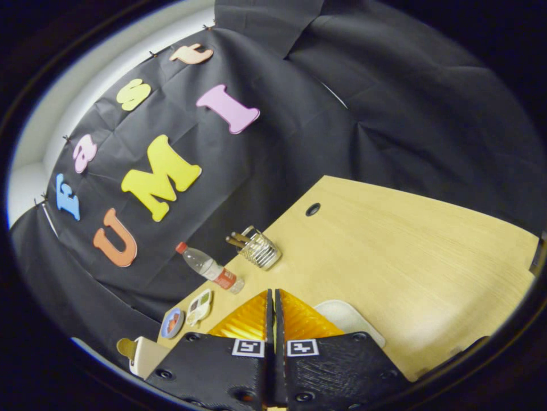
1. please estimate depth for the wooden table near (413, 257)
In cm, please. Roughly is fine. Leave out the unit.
21
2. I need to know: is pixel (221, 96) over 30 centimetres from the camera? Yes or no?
yes
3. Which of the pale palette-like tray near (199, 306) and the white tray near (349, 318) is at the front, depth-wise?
white tray
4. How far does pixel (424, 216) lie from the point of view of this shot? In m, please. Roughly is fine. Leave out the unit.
0.25
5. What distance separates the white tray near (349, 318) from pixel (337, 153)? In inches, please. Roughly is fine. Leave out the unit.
32
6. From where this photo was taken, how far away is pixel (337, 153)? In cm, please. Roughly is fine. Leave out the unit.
83
